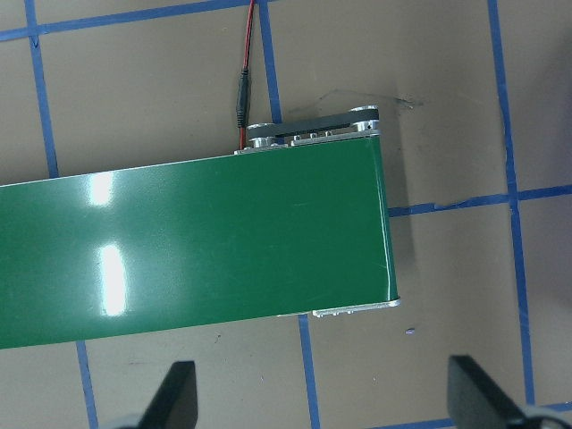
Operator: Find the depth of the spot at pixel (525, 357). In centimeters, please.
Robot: 44.7 cm
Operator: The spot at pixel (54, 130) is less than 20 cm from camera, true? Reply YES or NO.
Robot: NO
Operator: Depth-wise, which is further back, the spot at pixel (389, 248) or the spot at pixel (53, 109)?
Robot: the spot at pixel (53, 109)
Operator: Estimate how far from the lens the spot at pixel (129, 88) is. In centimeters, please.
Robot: 42.9 cm
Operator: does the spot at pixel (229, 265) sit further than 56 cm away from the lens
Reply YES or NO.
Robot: NO
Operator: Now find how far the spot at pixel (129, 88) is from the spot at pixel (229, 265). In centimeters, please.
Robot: 21.7 cm
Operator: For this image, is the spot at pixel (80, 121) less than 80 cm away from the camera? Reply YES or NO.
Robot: YES
